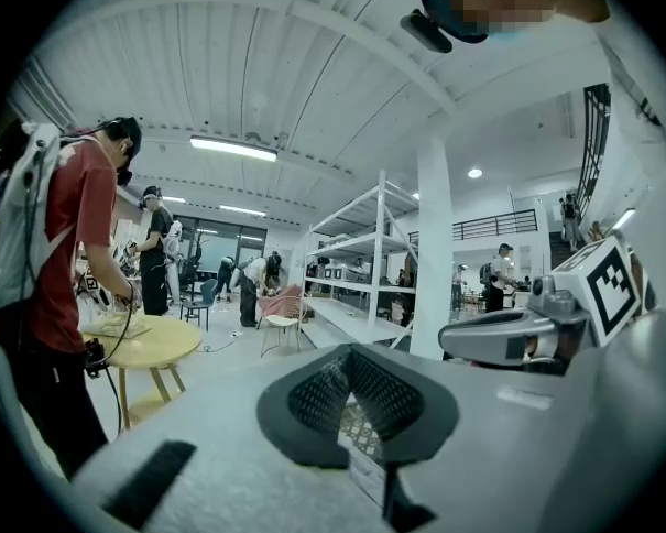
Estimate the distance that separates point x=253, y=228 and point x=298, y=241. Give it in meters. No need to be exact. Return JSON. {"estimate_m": 1.6}
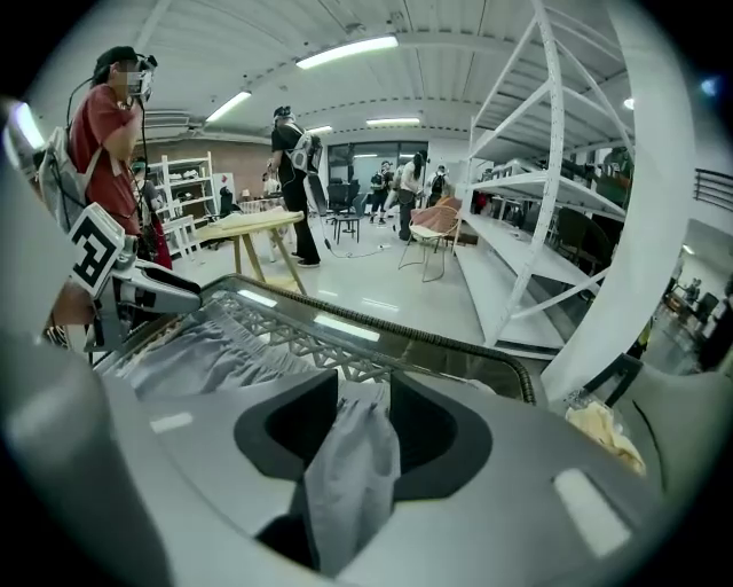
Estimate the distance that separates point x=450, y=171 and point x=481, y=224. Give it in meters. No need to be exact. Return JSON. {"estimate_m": 3.8}
